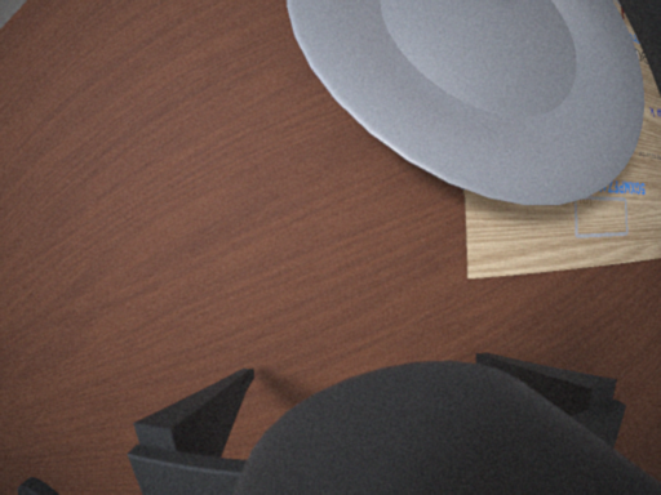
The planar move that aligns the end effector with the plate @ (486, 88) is 5.7 centimeters to the right and 13.1 centimeters up.
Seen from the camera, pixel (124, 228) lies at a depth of 14.3 centimeters.
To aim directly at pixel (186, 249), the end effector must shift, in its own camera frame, up.
